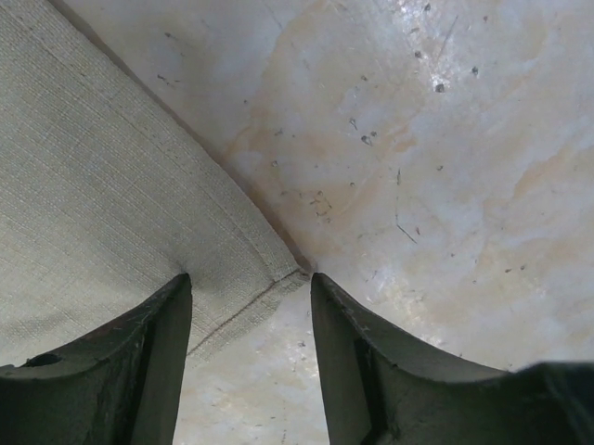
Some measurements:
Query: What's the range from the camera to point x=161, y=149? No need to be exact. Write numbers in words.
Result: one hundred twenty millimetres
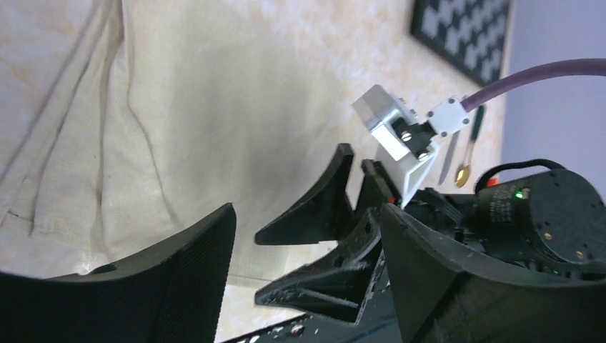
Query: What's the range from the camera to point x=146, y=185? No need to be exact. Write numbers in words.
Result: two hundred sixty-seven millimetres
